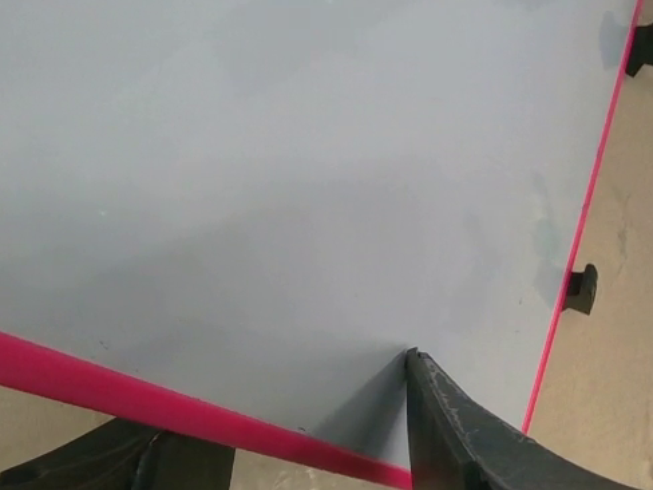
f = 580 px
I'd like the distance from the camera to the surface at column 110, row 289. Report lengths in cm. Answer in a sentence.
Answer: The surface at column 110, row 289 sits 8.4 cm from the camera.
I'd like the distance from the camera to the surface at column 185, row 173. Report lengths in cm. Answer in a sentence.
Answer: The surface at column 185, row 173 sits 9.2 cm from the camera.
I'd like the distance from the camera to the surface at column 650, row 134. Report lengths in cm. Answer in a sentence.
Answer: The surface at column 650, row 134 sits 34.0 cm from the camera.
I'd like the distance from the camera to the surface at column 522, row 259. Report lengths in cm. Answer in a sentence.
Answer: The surface at column 522, row 259 sits 19.3 cm from the camera.
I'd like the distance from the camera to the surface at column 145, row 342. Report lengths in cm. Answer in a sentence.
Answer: The surface at column 145, row 342 sits 8.8 cm from the camera.
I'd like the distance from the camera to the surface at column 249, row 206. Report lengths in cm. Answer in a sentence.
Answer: The surface at column 249, row 206 sits 10.2 cm from the camera.
